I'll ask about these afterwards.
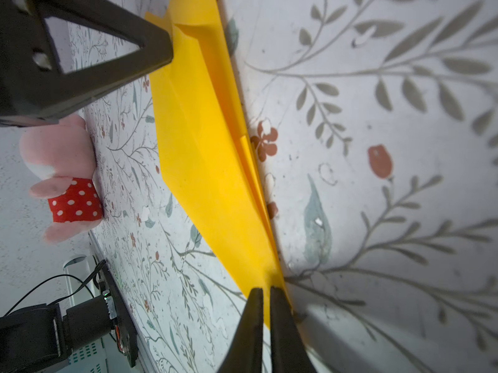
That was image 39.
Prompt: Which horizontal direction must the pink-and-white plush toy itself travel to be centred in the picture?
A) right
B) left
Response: A

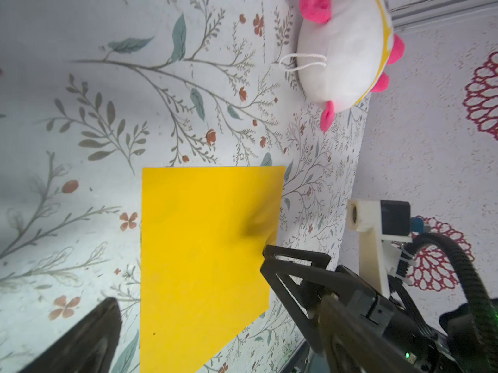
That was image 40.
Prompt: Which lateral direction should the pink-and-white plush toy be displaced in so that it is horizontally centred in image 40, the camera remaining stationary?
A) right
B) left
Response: B

